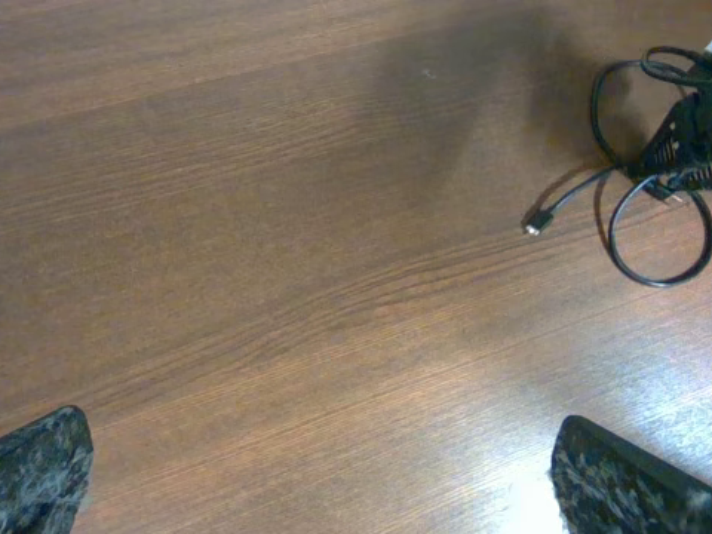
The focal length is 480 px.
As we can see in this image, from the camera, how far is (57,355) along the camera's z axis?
384 millimetres

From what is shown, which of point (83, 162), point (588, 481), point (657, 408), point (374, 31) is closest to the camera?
point (588, 481)

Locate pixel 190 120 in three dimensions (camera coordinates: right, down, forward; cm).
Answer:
(-16.0, -14.1, 45.5)

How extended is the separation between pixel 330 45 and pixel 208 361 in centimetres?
34.3

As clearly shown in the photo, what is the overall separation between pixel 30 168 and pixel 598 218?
21.76 inches

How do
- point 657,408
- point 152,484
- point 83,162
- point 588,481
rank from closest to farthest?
point 588,481 < point 152,484 < point 83,162 < point 657,408

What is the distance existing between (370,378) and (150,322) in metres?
0.196

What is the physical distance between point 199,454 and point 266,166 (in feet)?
0.861

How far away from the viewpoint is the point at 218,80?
0.471 meters

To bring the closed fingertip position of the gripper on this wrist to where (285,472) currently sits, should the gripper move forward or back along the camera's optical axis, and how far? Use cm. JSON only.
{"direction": "forward", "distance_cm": 30.0}

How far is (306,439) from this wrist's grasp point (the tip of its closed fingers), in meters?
0.330

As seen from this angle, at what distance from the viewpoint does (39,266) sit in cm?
39.8

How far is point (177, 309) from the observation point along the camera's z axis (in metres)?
0.410

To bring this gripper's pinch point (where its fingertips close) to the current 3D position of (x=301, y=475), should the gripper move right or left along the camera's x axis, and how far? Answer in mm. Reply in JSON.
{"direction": "left", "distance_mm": 40}

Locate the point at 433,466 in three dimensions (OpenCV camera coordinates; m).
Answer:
(0.067, 0.172, 0.418)

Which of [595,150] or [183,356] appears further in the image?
[595,150]

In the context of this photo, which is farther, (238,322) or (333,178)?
(333,178)

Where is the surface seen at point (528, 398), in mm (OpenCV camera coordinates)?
(157, 120, 448)

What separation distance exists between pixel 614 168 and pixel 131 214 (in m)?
0.492

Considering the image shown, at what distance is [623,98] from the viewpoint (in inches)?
21.79

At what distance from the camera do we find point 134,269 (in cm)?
41.2

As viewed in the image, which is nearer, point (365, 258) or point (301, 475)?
point (301, 475)

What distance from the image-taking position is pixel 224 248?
431mm

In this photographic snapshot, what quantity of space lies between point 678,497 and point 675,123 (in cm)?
48.1

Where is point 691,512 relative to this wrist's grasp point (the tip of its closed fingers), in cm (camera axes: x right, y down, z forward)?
(5.0, -0.1, -3.0)

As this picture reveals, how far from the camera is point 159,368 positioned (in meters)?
0.396

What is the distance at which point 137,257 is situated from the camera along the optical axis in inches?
16.36
